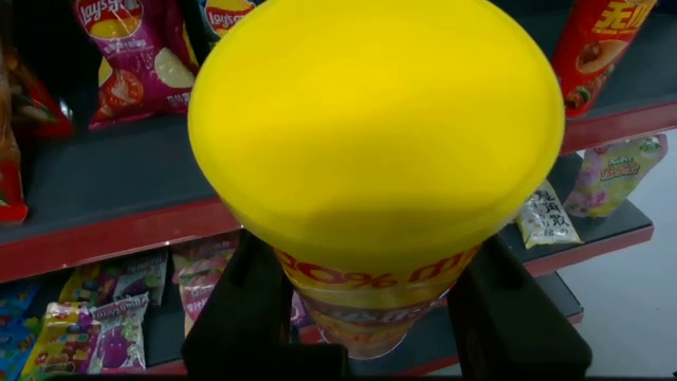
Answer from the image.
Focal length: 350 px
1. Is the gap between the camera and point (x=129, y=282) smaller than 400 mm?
no
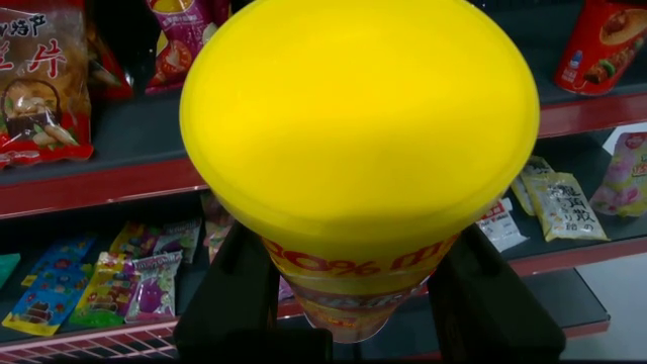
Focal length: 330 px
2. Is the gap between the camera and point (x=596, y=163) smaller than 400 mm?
no
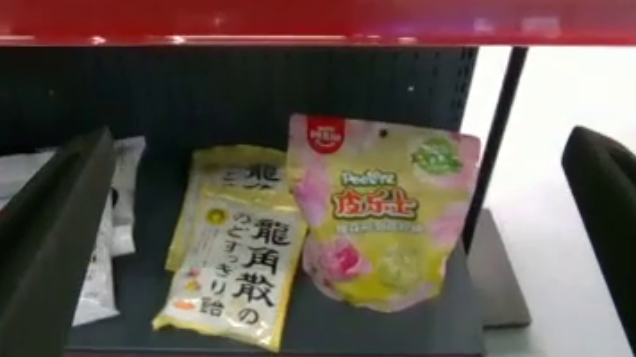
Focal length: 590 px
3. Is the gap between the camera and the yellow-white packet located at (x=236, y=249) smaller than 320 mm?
no
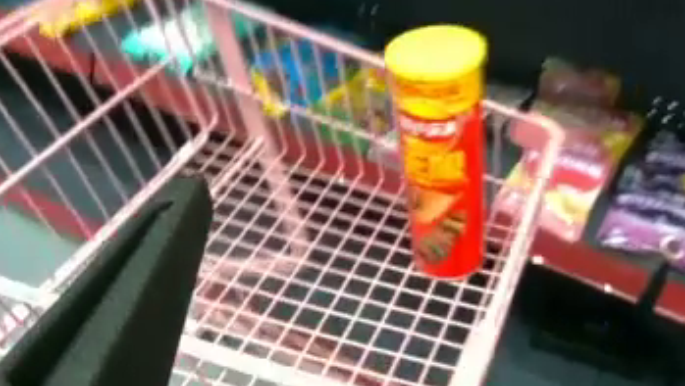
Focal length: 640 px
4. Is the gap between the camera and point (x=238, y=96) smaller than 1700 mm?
yes
